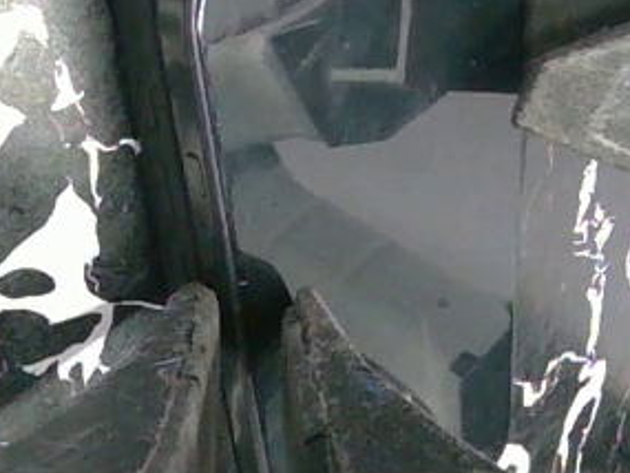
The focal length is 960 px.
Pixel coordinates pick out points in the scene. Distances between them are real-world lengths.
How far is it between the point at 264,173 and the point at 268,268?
0.016 meters

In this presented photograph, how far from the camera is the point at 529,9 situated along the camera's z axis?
0.568ft

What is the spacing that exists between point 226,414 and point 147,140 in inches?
1.88

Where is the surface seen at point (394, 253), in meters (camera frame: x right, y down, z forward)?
(0.014, 0.003, 0.168)

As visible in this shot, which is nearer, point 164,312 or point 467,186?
point 164,312

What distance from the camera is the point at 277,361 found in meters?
0.154

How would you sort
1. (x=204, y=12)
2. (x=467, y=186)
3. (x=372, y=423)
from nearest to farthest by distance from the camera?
(x=372, y=423)
(x=204, y=12)
(x=467, y=186)

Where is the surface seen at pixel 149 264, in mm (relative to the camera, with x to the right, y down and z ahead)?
(-27, 4, 152)

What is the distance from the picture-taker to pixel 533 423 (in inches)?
11.16

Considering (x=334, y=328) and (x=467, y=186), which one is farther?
(x=467, y=186)

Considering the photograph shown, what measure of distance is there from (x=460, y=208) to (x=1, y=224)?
0.085 m

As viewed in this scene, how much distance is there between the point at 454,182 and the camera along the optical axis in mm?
172

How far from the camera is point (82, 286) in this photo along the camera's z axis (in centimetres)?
14.4

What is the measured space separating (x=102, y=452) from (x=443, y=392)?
12.9 centimetres

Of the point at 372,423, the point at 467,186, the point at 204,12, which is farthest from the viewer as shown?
the point at 467,186

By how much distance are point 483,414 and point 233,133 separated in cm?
11.9

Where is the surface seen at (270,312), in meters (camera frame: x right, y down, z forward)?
(-0.007, 0.011, 0.147)

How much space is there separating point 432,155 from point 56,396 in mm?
73

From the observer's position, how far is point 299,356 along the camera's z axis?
0.112 m

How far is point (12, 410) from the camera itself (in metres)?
0.144

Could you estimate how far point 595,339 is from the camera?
0.960 feet

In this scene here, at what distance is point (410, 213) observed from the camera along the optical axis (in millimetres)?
166
